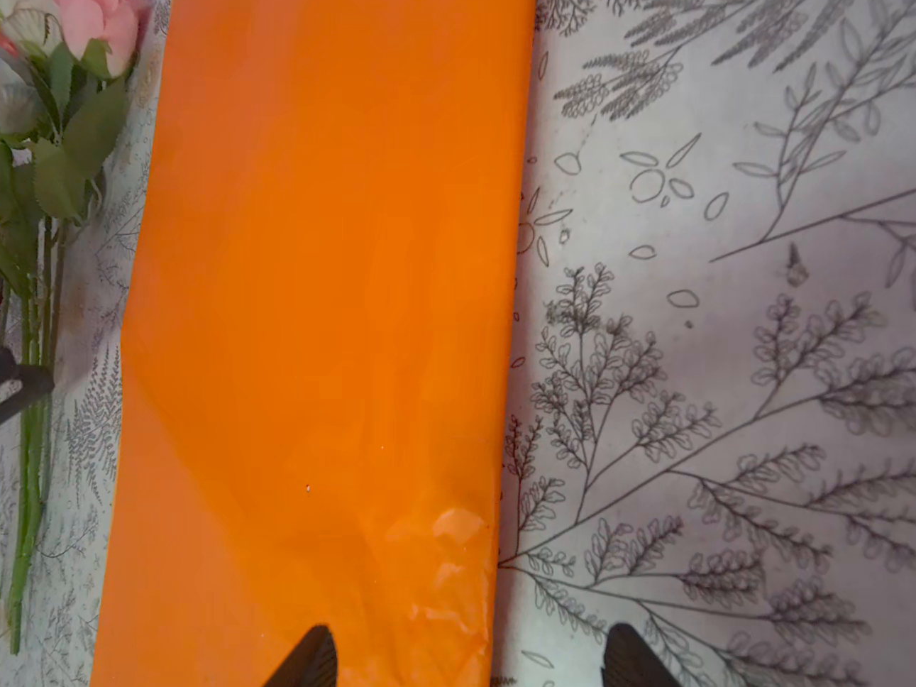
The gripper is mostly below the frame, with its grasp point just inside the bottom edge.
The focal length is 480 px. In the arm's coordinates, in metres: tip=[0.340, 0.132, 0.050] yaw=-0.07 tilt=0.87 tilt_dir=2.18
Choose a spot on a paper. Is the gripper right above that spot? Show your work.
Paper: at (313, 337)
Going straight down, the gripper lands at: (551, 610)
Offset right in the image ≈ -0.097 m
Offset up in the image ≈ 0.082 m
Image right, in the arm's axes = (cos(yaw), sin(yaw)) = (cos(-0.07), sin(-0.07)) = (0.998, -0.070)
Image up, in the arm's axes = (-sin(yaw), cos(yaw)) = (0.070, 0.998)
Move = offset right × image right + offset up × image up = -0.097 × (0.998, -0.070) + 0.082 × (0.070, 0.998) = (-0.091, 0.089) m
Target = tip + move = (0.340, 0.132) + (-0.091, 0.089) = (0.249, 0.221) m
Distance to move = √((-0.091)² + 0.089²) = 0.127 m
Lined up (within 0.02 m)? 0.127 ≥ 0.02, so no
